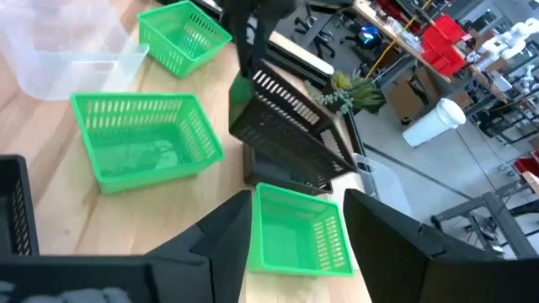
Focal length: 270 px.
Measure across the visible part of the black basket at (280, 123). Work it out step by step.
Actual span ≈ 15.4 cm
Edges: (232, 85), (342, 174)
Apparent span = √((342 − 232)² + (174 − 85)²) = 141 px
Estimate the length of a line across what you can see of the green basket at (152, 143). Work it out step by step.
Actual span ≈ 14.9 cm
Edges: (85, 145), (206, 117)
Apparent span = √((206 − 85)² + (145 − 117)²) = 124 px
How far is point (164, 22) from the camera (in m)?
0.489
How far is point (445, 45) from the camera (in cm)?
250.6
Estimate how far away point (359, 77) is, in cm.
69.2
